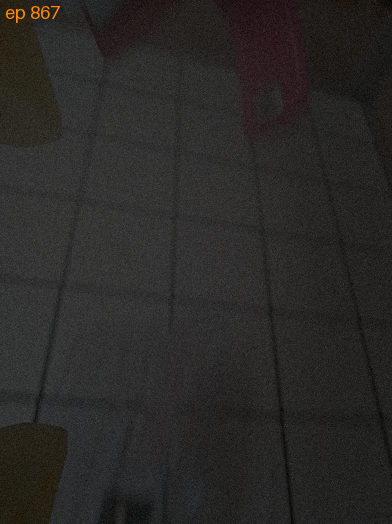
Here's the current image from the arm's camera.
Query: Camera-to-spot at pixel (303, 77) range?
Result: around 109 mm
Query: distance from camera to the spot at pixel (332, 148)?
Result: around 571 mm
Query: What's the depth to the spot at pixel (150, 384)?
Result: around 326 mm
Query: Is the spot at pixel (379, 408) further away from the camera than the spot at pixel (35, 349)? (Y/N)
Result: Y
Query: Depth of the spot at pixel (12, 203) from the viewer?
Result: around 385 mm
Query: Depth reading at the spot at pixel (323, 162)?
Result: around 547 mm
